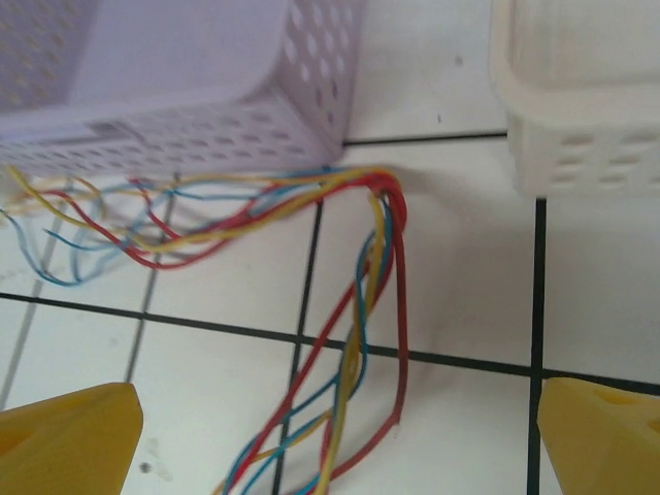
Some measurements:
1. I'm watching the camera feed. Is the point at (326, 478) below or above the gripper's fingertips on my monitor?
The point at (326, 478) appears below the gripper's fingertips in the photo.
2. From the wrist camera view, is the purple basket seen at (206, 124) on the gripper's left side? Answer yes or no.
Yes.
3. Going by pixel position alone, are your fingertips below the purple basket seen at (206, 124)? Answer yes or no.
Yes.
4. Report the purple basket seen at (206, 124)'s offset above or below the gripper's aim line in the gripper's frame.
You'd move 4.4 centimetres up.
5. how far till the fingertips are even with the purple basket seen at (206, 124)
It's 11.1 centimetres.
